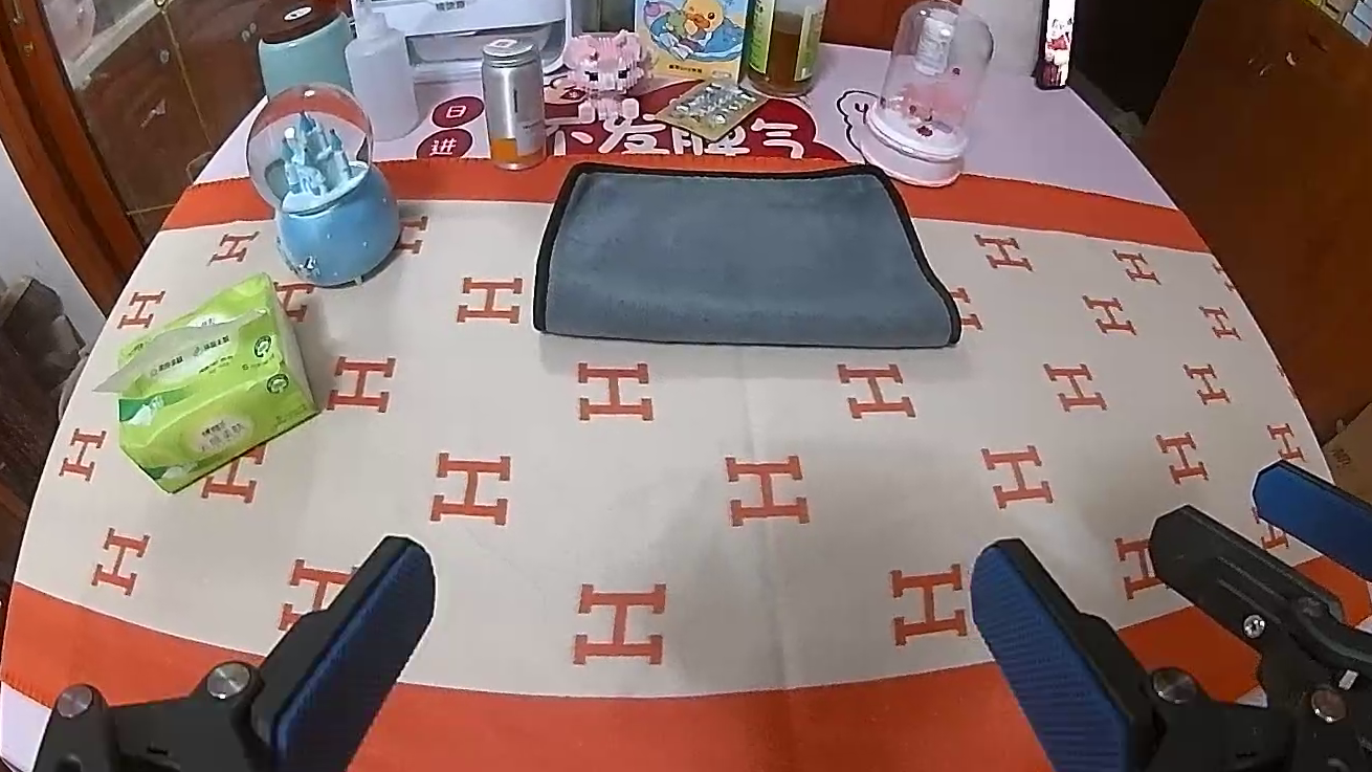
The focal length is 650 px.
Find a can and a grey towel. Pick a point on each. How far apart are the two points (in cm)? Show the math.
Can: pixel (510, 65), depth ≈ 47.4 cm
Grey towel: pixel (795, 260), depth ≈ 48.0 cm
Difference in the image plane ≈ 28.1 cm
Depth difference = 48.0 - 47.4 = 0.6 cm
Total distance = √(difference in the image plane² + depth difference²) = √(28.1² + 0.6²) = 28.1 cm
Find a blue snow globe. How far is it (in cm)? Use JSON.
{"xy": [312, 170], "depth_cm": 38.8}
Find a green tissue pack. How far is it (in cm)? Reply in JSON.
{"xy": [219, 382], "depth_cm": 31.5}
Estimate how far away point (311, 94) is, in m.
0.373
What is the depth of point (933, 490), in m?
0.382
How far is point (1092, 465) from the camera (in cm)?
40.0
